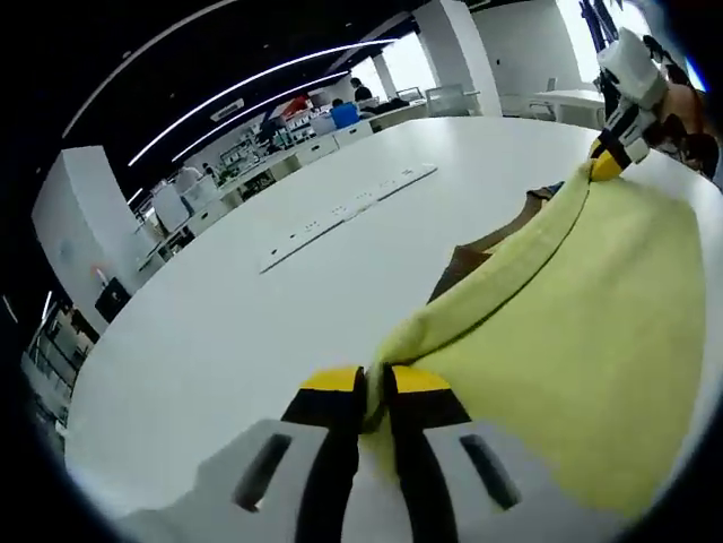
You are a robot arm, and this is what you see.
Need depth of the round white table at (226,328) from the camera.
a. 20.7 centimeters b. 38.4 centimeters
a
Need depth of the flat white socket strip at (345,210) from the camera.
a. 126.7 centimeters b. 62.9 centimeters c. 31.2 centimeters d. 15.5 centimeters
c
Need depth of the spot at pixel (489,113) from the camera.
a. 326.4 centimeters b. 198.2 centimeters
a
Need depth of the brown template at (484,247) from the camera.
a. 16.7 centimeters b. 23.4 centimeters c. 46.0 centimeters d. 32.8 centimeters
a
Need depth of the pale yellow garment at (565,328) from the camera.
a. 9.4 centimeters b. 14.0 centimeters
a
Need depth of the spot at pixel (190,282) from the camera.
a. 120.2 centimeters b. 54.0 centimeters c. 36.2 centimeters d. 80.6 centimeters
c
